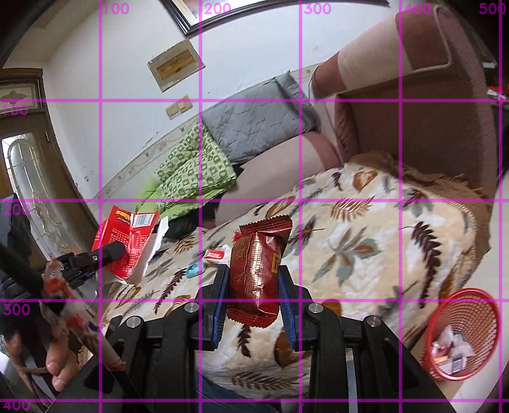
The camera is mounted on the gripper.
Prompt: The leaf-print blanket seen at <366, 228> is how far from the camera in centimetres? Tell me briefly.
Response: Roughly 41.3 centimeters from the viewpoint.

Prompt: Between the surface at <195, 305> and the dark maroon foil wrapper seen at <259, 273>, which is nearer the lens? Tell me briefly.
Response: The surface at <195, 305>, by the look of it.

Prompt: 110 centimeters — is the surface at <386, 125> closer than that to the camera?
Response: Yes.

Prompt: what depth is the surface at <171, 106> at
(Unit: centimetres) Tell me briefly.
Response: 101.2 centimeters or so.

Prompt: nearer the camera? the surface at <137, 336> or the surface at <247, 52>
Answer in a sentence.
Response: That would be the surface at <137, 336>.

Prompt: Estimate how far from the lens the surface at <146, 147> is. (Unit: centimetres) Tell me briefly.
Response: About 110.4 centimeters from the camera.

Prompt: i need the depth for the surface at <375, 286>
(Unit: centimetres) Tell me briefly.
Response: About 28.8 centimeters from the camera.

